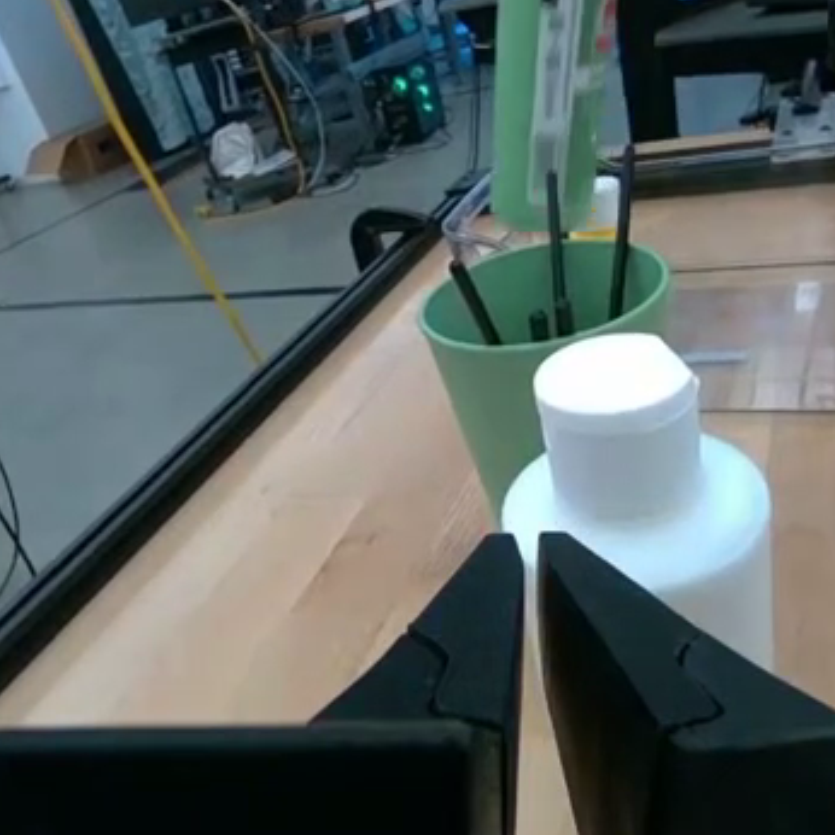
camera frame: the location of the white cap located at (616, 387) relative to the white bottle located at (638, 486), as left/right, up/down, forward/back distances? Left: 0.4 centimetres / up: 1.6 centimetres / back: 0.1 centimetres.
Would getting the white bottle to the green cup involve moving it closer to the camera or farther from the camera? Farther.
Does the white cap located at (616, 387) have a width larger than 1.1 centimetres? Yes.
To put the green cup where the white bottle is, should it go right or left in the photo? Right.
